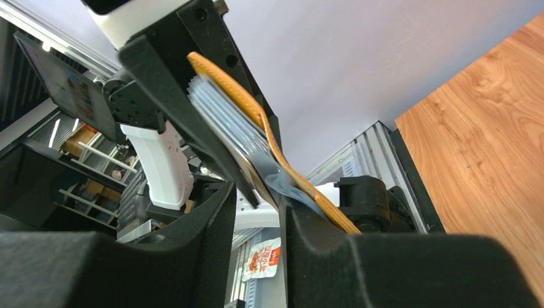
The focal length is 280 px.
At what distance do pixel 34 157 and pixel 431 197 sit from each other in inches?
192.42

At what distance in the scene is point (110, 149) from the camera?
13.140 feet

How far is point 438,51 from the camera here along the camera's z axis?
0.554 m

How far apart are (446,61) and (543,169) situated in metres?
0.300

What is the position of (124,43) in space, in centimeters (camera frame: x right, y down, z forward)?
(-9.2, -6.9, 17.4)

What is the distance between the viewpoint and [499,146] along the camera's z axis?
1.340ft

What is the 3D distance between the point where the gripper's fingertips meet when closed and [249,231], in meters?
0.726

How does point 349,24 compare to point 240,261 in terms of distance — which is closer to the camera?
point 349,24

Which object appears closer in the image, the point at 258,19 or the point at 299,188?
the point at 299,188

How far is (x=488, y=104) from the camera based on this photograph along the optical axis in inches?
18.05

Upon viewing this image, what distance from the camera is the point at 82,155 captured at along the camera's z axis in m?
3.843

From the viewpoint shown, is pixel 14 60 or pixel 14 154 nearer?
pixel 14 60

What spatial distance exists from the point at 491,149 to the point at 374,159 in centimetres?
22.6

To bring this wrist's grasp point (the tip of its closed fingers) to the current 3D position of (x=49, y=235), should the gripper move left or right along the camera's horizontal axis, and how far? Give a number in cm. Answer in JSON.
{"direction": "left", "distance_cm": 2.2}

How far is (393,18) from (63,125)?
472.0cm

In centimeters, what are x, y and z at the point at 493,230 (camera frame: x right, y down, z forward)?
(29.4, 10.3, 35.8)

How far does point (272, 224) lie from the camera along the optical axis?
43.6 centimetres

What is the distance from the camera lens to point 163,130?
1.065 ft

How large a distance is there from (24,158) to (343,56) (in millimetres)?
4728

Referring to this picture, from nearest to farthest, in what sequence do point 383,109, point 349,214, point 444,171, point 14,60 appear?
point 349,214
point 444,171
point 383,109
point 14,60

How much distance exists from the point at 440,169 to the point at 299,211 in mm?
463

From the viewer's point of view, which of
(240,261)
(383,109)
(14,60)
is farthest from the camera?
(14,60)

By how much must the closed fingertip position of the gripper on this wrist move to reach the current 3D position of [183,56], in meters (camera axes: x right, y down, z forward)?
(-0.050, -0.082, 0.029)

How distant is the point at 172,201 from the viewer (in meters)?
0.427

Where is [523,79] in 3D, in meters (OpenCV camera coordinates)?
(0.402, -0.115, 0.434)

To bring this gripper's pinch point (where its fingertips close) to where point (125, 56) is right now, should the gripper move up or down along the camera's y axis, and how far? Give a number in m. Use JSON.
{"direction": "up", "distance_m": 0.076}

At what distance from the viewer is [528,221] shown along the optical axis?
33.4cm
